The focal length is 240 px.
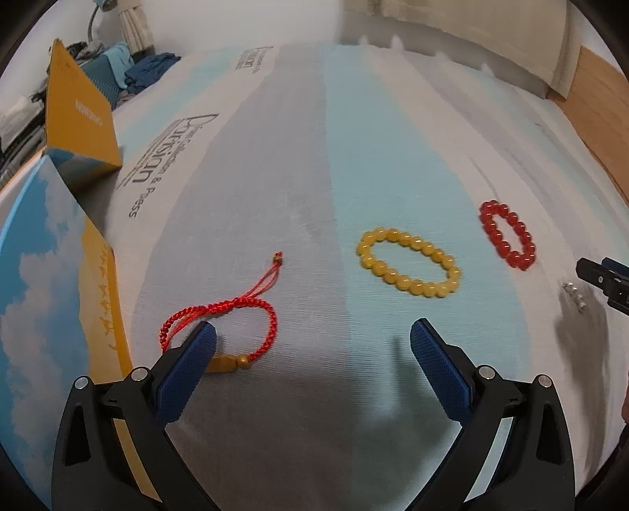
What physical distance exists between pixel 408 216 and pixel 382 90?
0.40 meters

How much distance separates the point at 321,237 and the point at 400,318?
81mm

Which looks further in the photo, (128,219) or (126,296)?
(128,219)

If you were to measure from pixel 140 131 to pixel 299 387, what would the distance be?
0.52m

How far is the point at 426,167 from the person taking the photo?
0.792ft

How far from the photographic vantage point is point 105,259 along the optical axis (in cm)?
15.0

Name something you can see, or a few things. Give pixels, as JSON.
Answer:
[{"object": "yellow bead bracelet", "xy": [409, 261]}, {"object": "red braided cord bracelet", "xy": [219, 326]}]

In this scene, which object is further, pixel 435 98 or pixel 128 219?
pixel 435 98

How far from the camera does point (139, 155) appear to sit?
27.9 centimetres

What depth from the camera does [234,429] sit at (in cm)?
10.4

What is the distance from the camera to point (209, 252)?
6.68 inches

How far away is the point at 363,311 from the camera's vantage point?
0.15 metres

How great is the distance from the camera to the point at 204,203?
0.20 meters

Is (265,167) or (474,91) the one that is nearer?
(265,167)

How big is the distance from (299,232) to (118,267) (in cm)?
16.3

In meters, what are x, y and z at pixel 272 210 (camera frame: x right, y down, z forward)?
(-0.034, -0.040, 0.197)

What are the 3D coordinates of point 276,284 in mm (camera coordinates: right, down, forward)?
(-24, 17, 156)

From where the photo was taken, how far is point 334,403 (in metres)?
0.12
